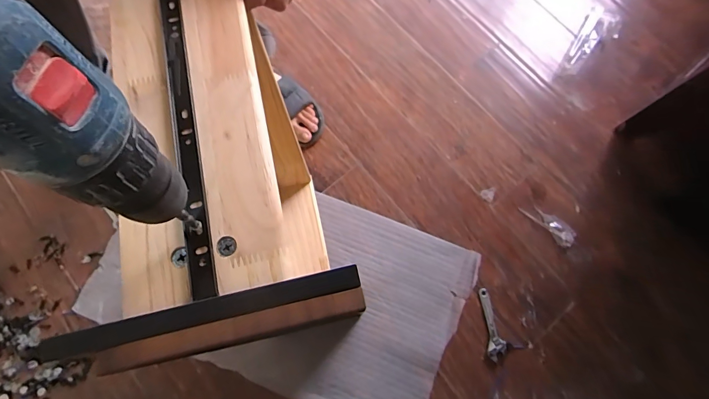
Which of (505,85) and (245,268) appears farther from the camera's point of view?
(505,85)

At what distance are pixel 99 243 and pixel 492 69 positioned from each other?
1010 millimetres

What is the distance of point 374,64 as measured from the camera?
93.3cm

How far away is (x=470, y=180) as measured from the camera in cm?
84.7

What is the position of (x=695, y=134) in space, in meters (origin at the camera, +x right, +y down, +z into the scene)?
(0.657, -0.126, 0.711)

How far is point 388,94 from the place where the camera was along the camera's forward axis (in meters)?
0.906

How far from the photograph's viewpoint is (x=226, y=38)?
318 millimetres

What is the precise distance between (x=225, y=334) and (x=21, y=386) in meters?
0.802

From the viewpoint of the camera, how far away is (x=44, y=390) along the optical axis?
0.720m

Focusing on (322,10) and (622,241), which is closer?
(622,241)

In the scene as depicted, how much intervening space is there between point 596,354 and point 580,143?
1.514 ft

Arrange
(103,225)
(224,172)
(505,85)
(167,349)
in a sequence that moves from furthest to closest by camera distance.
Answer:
(505,85) > (103,225) > (224,172) > (167,349)

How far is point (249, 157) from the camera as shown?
0.936 ft

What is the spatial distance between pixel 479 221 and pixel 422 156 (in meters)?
0.195

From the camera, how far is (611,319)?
0.751m

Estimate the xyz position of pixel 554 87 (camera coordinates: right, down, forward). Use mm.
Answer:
(484, -271, 893)

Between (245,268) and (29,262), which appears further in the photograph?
(29,262)

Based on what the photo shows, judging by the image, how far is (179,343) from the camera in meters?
0.234

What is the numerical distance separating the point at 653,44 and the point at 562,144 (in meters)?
0.344

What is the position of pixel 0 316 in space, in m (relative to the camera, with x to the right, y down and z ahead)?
(-0.731, 0.242, 0.762)

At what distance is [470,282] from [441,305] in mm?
78

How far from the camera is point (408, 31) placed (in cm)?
94.8

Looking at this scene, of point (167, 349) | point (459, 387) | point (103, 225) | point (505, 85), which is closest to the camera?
point (167, 349)
